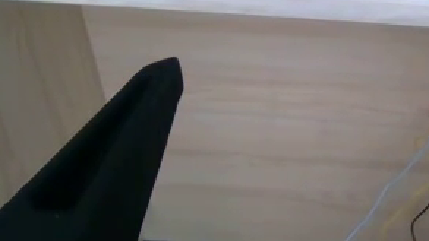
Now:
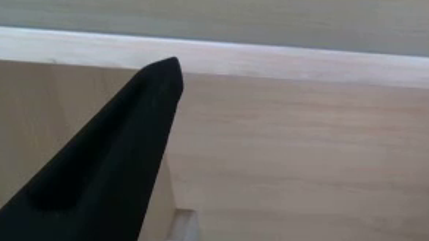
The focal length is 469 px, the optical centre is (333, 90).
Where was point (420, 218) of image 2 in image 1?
[361, 192]
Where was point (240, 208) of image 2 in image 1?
[190, 180]
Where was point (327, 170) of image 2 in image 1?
[266, 143]
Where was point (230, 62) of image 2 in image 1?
out of view
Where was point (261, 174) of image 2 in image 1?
[205, 147]
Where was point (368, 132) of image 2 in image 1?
[300, 105]
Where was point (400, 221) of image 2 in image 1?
[342, 195]
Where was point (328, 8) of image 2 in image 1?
out of view
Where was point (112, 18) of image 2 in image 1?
out of view
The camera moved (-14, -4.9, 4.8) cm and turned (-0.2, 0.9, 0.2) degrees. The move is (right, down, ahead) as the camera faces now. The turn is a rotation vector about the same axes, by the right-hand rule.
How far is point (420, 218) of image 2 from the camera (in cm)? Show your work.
Same point in image 1: (361, 192)
Lens distortion: small
Without the rotation = (361, 192) rotated by (0.2, -0.9, -0.2) degrees = (354, 190)
Disparity in x = 354 − 420 = -66 px
Pixels from centre = 354 − 333 = 21 px
Depth = (focal length × move right − pixels from centre × move ahead) ÷ disparity = (469 × (-14) − 21 × 4.8) ÷ (-66) = (-6566 − 100.8) ÷ (-66) = -6666.8 ÷ (-66) = 101.0 cm
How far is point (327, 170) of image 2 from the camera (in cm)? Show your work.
Same point in image 1: (266, 143)
Lens distortion: small
Without the rotation = (266, 143) rotated by (0.2, -0.9, -0.2) degrees = (259, 142)
Disparity in x = 259 − 327 = -68 px
Pixels from centre = 259 − 333 = -74 px
Depth = (focal length × move right − pixels from centre × move ahead) ÷ disparity = (469 × (-14) − (-74) × 4.8) ÷ (-68) = (-6566 − (-355.2)) ÷ (-68) = -6210.8 ÷ (-68) = 91.3 cm
